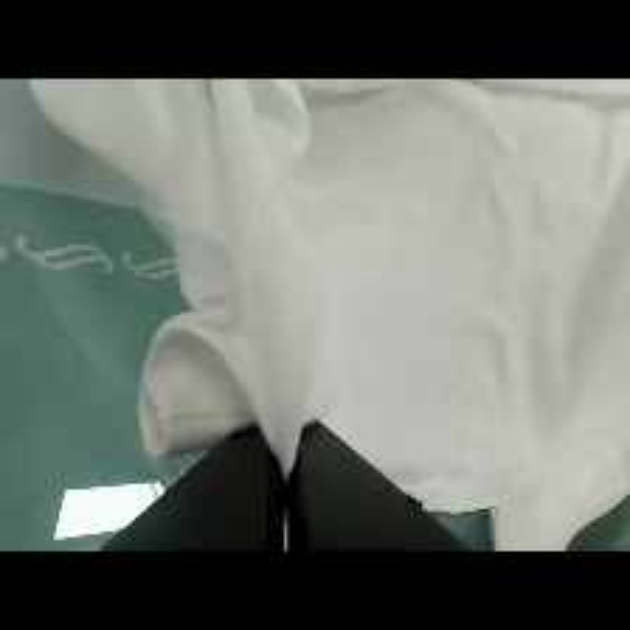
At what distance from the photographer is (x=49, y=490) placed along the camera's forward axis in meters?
0.25

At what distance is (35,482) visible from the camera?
0.24 meters

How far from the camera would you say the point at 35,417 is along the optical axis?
236mm

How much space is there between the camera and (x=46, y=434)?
240mm
